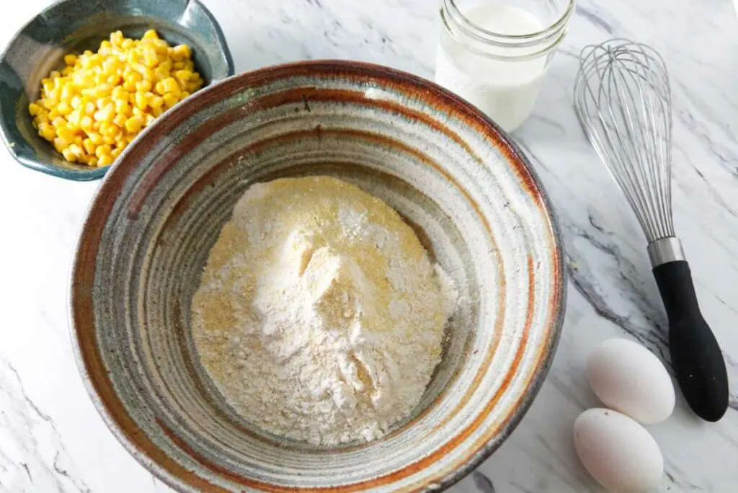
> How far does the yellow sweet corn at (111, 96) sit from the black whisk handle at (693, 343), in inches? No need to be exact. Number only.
15
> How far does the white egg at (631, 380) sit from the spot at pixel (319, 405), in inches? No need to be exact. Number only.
7
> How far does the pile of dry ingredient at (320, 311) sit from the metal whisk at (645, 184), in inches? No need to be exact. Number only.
9
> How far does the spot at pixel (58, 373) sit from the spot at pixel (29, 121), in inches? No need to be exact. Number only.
7
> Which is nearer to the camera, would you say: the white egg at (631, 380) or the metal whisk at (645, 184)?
white egg
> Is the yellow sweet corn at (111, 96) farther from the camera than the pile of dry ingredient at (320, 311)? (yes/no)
Yes.
